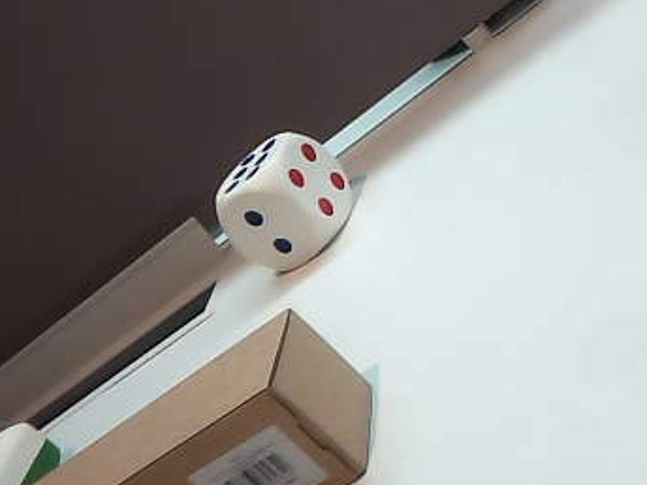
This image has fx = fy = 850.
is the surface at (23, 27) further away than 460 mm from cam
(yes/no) Yes
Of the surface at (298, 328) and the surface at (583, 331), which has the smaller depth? The surface at (583, 331)
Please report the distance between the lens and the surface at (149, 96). 791 mm
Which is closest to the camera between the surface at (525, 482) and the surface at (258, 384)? The surface at (525, 482)
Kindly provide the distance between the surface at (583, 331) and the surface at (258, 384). 149 mm
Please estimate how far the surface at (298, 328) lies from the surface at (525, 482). 149 mm
